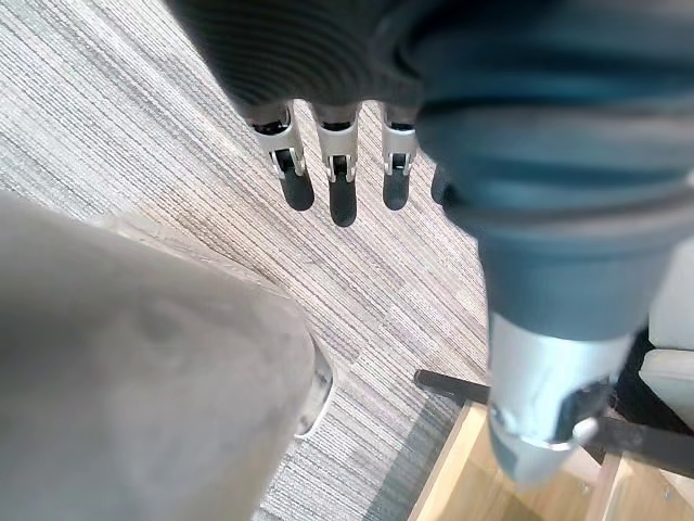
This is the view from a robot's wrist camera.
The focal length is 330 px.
What is the distance between the camera and the spot at column 465, row 437?
A: 65.4 cm B: 40.2 cm
B
Say the depth of the spot at column 675, row 410.
A: 53.8 cm B: 24.8 cm
A
Please give distance of the spot at column 170, row 487 from the spot at column 166, row 58.
A: 44.9 cm B: 22.0 cm
A
How far is the spot at column 166, row 58 from where the picture was taken?
A: 38.8 cm B: 18.6 cm
A
Could you work out the distance between the spot at column 465, row 437 and the spot at column 226, row 148?
A: 161.4 cm B: 24.8 cm C: 86.4 cm D: 46.3 cm
D
Which of the two, the spot at column 170, row 487 or the spot at column 154, row 93, is further from the camera?
A: the spot at column 154, row 93 B: the spot at column 170, row 487
A
How long would a straight line from the spot at column 154, row 93 to the spot at column 675, row 410 be?
A: 42.6 cm B: 187.2 cm C: 392.6 cm D: 89.3 cm
D
